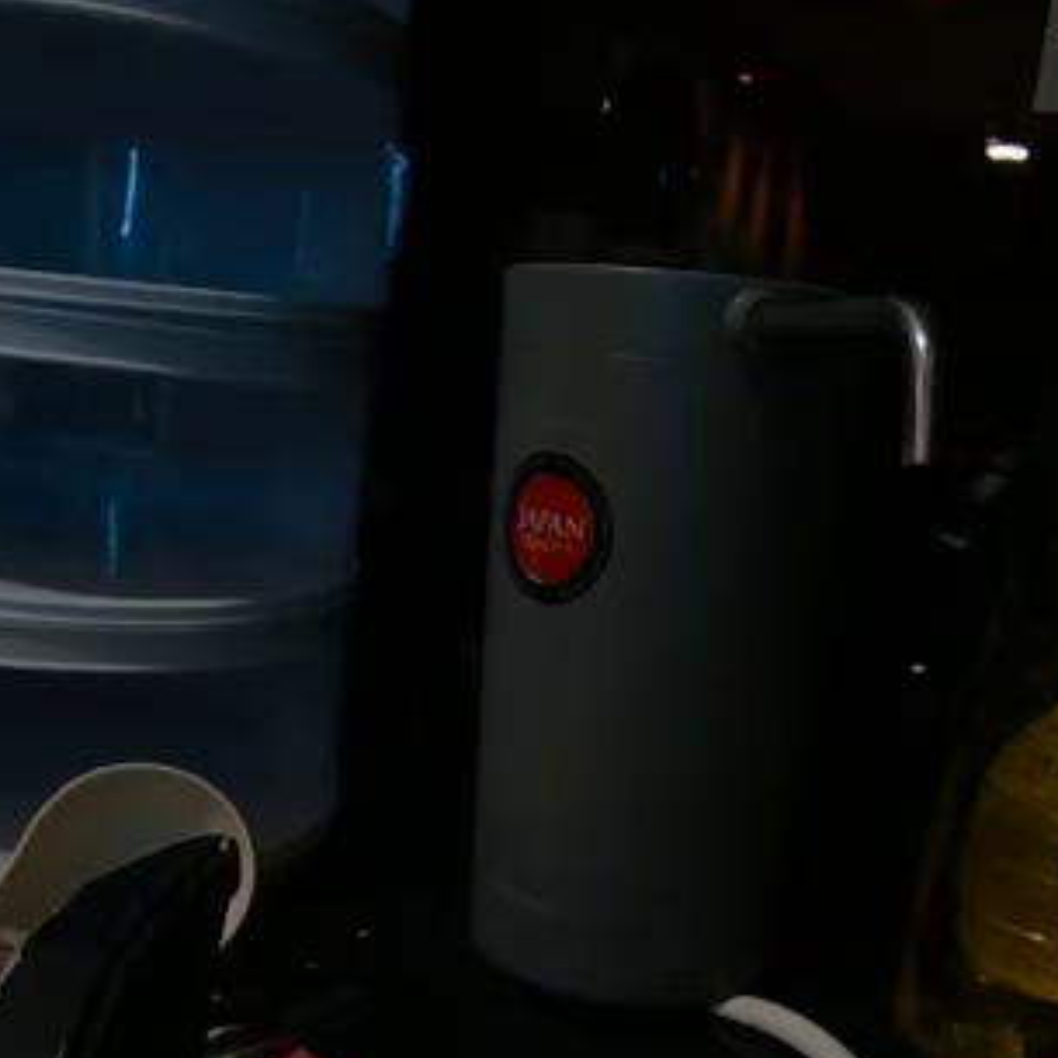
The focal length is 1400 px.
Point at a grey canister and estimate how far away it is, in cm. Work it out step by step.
Location: (685, 428)
Edges: (674, 1004), (723, 277)
Apparent size = √((723 − 674)² + (1004 − 277)²) = 729 px
Real size ≈ 23.6 cm
Distance from the camera = focal length × real size ÷ apparent size = 1400 × 23.6 ÷ 729 = 45.3 cm
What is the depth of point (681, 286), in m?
0.415
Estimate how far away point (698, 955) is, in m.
0.471
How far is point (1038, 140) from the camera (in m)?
0.470
